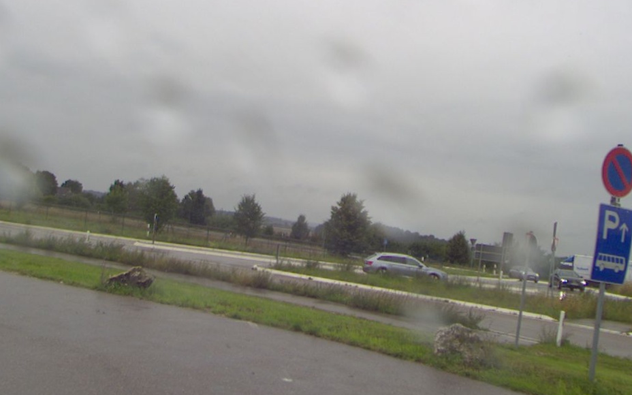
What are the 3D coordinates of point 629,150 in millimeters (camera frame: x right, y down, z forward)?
(3748, -532, 8354)

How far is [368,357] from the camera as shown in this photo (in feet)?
26.6

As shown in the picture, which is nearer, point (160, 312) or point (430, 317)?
point (160, 312)

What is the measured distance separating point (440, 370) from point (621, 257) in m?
2.55

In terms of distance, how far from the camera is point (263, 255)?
4232 centimetres

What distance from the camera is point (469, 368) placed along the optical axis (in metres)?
8.22

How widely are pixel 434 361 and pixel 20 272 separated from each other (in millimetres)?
8059

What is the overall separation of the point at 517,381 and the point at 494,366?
751 mm

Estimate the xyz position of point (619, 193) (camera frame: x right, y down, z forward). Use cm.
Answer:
(362, -4, 831)

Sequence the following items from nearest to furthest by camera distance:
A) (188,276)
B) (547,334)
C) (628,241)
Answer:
(628,241) < (547,334) < (188,276)

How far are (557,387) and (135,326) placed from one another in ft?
16.6

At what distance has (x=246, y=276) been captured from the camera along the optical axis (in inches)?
995

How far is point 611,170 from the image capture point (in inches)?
324

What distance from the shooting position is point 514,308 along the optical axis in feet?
92.9

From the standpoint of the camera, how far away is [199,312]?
1013 centimetres

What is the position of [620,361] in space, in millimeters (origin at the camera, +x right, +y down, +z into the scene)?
(8053, 4233, 18214)

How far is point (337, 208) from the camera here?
58.1 metres

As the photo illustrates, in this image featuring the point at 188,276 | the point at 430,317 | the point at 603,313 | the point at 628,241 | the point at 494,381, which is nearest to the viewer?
the point at 494,381

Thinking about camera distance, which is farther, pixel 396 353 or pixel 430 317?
pixel 430 317

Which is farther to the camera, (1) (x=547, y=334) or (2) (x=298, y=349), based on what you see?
(1) (x=547, y=334)

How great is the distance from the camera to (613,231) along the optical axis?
8212 mm

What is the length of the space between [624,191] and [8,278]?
942 cm

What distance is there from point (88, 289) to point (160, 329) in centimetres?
318
